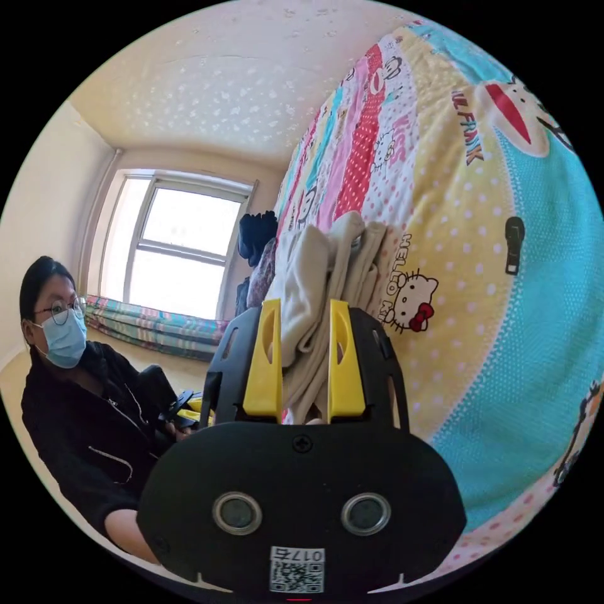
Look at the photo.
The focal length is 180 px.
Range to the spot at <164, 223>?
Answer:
1.50 m
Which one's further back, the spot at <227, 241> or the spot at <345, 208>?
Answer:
the spot at <227, 241>
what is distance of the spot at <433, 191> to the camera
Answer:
0.12 m
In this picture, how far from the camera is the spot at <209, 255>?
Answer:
1.76 m
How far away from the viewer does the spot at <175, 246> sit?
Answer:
1.58 m
